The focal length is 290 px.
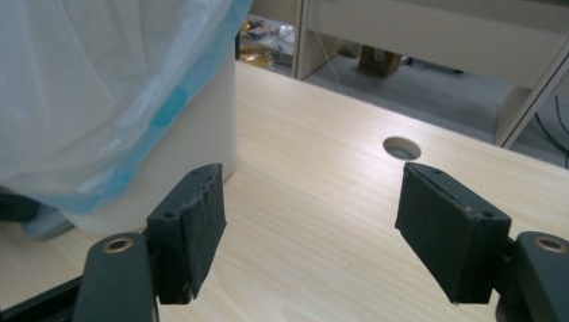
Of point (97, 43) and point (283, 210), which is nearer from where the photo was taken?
point (97, 43)

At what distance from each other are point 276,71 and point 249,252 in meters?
1.791

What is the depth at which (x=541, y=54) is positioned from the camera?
3.846ft

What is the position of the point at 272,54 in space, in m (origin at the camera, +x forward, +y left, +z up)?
(2.105, 0.086, 0.761)

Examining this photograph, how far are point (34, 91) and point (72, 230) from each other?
0.554ft

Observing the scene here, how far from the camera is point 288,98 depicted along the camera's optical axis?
0.458 m

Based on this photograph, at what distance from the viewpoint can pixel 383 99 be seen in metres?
1.724

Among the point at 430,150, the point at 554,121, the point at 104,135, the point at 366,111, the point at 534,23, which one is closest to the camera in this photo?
the point at 104,135

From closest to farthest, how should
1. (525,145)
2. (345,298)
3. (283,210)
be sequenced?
1. (345,298)
2. (283,210)
3. (525,145)

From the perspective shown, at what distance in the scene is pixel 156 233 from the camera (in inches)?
2.62

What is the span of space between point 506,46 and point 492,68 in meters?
0.098

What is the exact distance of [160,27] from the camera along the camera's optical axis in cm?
17.3

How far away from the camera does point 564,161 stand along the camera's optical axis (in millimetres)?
1402

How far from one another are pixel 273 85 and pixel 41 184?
1.165 ft

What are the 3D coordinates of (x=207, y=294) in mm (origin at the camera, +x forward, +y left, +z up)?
(234, 61, -107)

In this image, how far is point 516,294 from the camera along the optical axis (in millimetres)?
61

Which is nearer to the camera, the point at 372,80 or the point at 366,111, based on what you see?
the point at 366,111

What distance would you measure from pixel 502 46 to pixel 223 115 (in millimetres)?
1432

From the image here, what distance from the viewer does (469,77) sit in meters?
2.008

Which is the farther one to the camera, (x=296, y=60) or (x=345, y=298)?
(x=296, y=60)

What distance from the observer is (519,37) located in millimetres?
1177

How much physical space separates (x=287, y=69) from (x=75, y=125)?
1.874 m

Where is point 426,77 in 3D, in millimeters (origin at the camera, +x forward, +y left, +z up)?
(1958, -951, 557)
